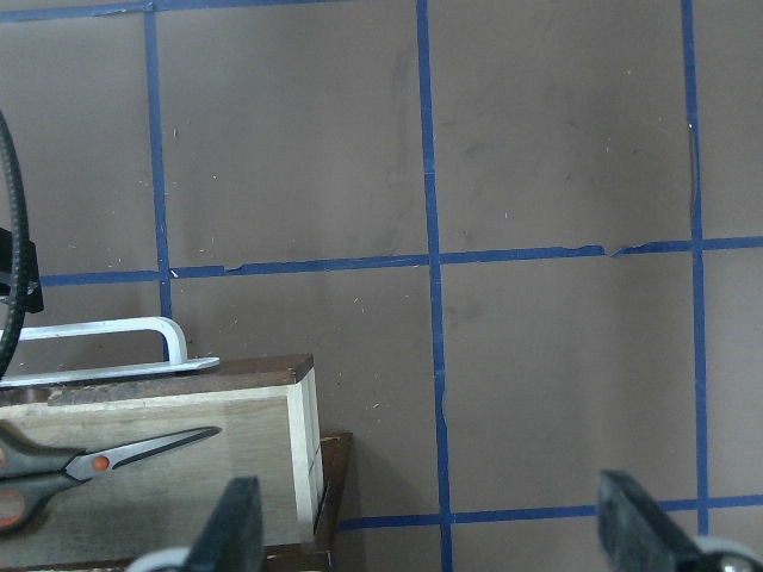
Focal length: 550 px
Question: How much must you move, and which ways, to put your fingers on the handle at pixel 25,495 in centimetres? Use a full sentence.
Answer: In the end effector's own frame, reaching the handle at pixel 25,495 takes a move of 24.9 centimeters left, 9.9 centimeters down and 18.9 centimeters forward.

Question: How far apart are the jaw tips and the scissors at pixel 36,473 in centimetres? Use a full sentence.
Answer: The scissors at pixel 36,473 sit 32.2 centimeters from the gripper's fingertips.

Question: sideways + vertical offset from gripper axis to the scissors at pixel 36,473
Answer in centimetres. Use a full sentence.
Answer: The alignment correction needed for the scissors at pixel 36,473 in the gripper's own frame is 24.3 centimeters left and 8.6 centimeters down.

